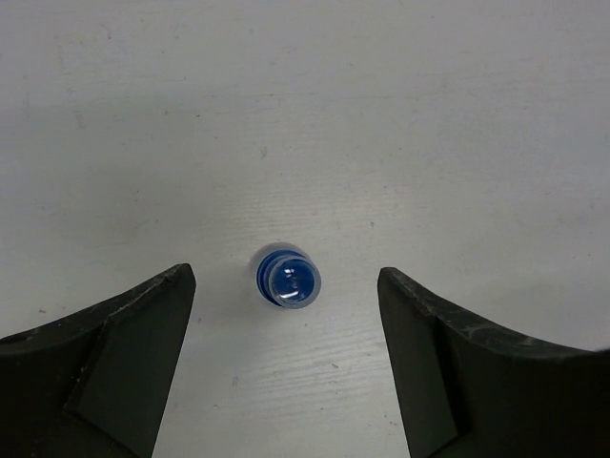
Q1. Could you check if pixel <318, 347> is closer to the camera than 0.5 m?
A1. yes

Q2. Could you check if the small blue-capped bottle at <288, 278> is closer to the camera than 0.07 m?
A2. no

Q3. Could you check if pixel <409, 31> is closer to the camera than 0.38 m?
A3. yes

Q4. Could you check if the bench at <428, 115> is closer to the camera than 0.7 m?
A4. yes

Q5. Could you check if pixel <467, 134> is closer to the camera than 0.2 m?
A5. no

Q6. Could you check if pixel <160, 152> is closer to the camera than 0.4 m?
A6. yes

